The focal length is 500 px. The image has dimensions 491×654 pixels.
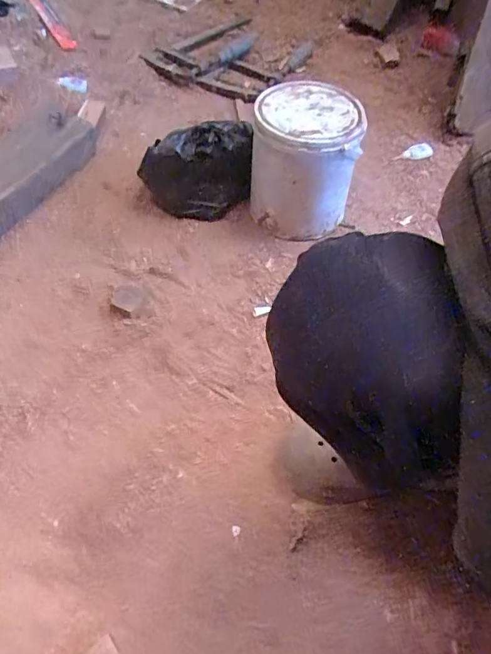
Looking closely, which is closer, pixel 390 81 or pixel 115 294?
pixel 115 294

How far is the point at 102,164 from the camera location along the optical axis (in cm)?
93.6

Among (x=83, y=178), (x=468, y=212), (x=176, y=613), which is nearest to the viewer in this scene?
(x=468, y=212)

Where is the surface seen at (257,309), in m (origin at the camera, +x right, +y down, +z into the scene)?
(0.019, -0.027, 0.792)

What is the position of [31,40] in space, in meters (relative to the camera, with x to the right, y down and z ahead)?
(-0.525, -0.704, 1.229)

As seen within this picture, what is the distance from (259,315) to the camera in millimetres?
790

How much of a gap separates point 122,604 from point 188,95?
1032 millimetres

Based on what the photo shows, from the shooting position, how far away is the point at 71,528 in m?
0.588

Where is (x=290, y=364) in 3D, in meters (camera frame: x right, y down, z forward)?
(0.030, 0.025, 0.331)

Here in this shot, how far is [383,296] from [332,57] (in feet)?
3.967

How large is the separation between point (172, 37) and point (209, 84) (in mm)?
230

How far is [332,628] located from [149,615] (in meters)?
0.199

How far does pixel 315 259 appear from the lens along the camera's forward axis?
29.7 centimetres

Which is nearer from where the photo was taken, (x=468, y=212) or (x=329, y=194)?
(x=468, y=212)

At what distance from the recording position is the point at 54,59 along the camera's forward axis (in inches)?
47.89

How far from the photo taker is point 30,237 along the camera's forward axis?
0.837m

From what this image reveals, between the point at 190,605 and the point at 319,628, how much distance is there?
0.143 metres

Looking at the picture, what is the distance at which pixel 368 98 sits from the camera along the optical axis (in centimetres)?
121.6

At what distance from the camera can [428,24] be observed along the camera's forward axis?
4.675 feet

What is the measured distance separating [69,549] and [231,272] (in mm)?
478

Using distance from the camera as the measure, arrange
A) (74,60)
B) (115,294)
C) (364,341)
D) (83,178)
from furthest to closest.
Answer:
(74,60) → (83,178) → (115,294) → (364,341)

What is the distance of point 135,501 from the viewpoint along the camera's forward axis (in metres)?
0.612
